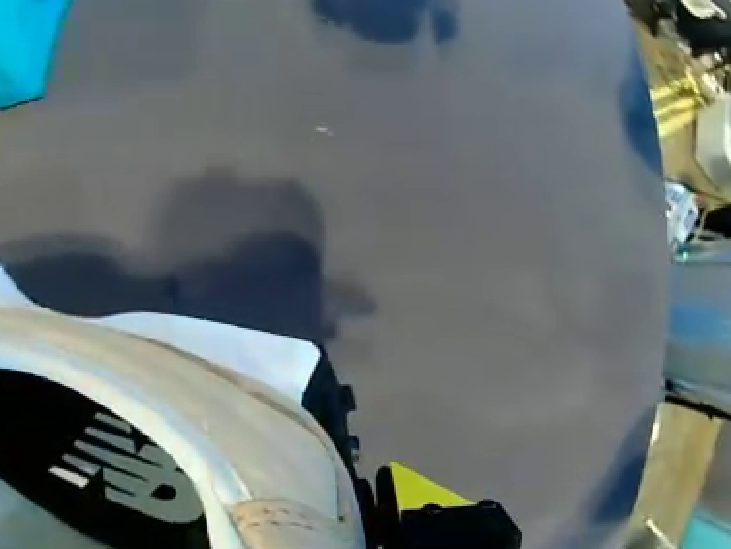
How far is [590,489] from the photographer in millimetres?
362

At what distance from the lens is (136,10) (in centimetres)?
26.5

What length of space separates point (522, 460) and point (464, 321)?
154 mm

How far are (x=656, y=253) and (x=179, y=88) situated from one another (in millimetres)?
498

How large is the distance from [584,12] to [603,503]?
583 mm

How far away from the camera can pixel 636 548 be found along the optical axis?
1.38m

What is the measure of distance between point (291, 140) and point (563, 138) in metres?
0.25

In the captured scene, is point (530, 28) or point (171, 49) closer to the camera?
point (171, 49)

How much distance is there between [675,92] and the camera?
1.44 metres

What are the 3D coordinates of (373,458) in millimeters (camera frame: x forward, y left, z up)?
(309, -7, -149)

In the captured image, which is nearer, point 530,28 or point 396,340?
point 396,340

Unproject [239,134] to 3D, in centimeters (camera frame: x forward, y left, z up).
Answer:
(28.7, 9.4, 10.7)

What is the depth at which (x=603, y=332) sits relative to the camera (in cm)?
36.0

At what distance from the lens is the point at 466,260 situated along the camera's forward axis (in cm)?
32.6

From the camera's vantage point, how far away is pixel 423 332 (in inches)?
12.52

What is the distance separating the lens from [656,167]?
382 millimetres

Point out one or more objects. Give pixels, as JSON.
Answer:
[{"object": "white shoe", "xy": [264, 495]}, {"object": "black insole", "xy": [31, 425]}, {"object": "white striped logo", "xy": [128, 470]}]

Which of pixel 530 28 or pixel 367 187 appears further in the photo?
pixel 530 28
